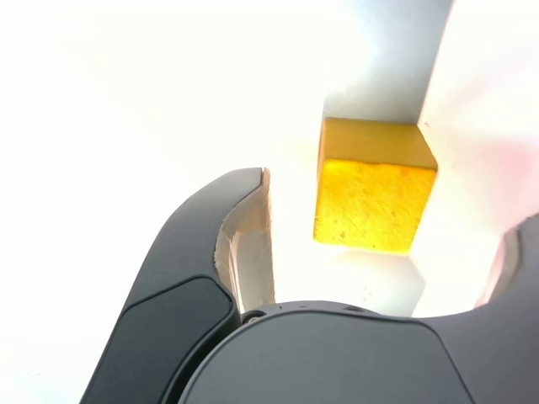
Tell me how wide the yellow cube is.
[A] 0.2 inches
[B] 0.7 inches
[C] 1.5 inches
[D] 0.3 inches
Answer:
[C] 1.5 inches
